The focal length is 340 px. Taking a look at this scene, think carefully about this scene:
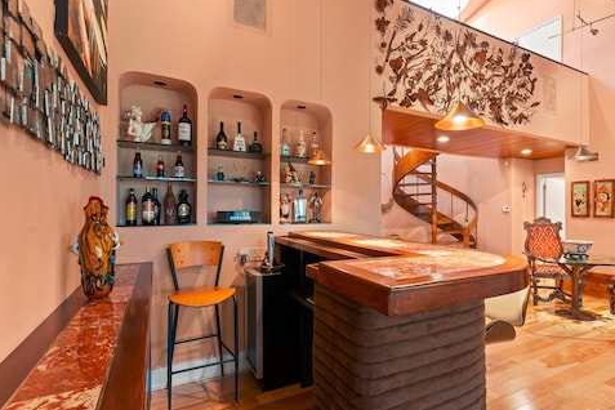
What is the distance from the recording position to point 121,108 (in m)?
3.13

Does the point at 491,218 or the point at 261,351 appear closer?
the point at 261,351

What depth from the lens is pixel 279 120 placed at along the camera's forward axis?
11.2 ft

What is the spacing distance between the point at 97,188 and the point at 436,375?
254 centimetres

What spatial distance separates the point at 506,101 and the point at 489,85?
16.9 inches

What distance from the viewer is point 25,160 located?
121cm

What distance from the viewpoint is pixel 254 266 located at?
10.4ft

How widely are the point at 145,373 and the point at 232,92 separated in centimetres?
276

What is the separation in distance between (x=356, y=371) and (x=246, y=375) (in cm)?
223

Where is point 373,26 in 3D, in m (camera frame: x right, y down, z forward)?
(0.78, -2.05, 3.85)

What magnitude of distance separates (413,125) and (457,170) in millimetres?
5045

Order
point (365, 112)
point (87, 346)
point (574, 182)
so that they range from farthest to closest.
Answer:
point (574, 182) → point (365, 112) → point (87, 346)

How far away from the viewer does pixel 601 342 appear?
333 cm

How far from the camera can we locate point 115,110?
284 centimetres

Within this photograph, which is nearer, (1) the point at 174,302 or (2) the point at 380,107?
(1) the point at 174,302

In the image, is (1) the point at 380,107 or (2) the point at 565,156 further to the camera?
(2) the point at 565,156

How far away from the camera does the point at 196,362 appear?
3.11 metres

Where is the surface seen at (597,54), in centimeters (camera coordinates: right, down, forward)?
(524, -271, 556)

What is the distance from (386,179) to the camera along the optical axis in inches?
343

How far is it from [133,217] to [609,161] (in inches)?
285

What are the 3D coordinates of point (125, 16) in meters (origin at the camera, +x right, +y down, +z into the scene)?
(-1.40, -1.48, 2.88)

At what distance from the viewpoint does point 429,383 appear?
1237 mm

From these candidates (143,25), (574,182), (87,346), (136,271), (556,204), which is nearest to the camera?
(87,346)
